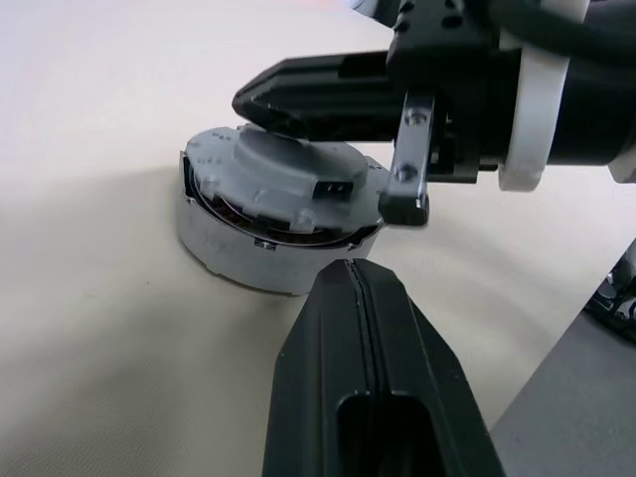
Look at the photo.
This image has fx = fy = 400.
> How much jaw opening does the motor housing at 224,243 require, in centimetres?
7.7cm
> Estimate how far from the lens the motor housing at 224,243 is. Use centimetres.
14.8cm
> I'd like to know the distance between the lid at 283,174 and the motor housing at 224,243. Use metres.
0.034m
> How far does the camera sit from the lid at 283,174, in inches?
5.8in
